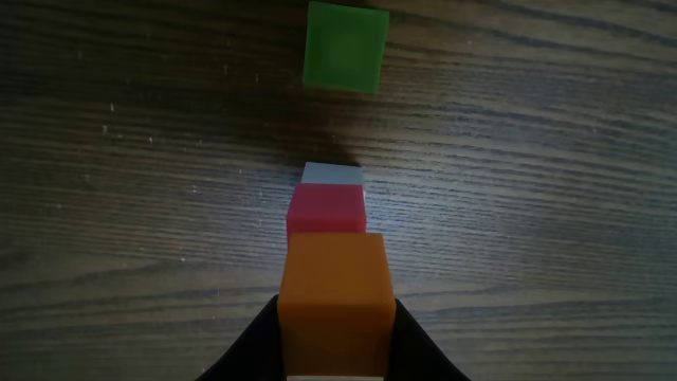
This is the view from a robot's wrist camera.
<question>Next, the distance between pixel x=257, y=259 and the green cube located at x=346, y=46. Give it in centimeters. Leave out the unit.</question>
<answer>11.4</answer>
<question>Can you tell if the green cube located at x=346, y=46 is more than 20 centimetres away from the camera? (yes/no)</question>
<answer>No</answer>
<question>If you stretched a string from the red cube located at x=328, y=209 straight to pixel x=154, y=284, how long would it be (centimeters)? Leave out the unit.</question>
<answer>12.7</answer>
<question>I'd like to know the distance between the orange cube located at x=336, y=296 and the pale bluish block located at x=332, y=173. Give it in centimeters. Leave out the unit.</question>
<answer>7.5</answer>
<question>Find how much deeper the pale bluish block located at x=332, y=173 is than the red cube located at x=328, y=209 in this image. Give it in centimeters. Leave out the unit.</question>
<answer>3.5</answer>
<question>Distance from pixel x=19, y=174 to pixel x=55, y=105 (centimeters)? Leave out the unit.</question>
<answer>4.2</answer>
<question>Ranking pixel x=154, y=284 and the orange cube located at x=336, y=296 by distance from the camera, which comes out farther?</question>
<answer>pixel x=154, y=284</answer>
